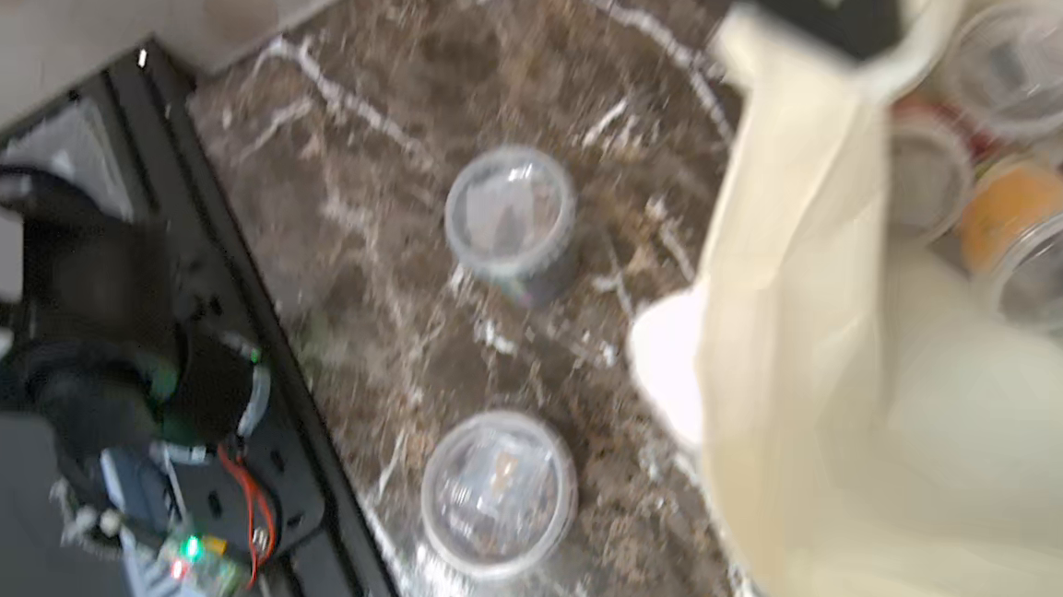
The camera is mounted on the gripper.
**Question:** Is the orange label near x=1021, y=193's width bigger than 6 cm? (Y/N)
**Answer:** N

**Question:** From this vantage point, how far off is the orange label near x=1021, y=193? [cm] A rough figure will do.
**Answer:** 28

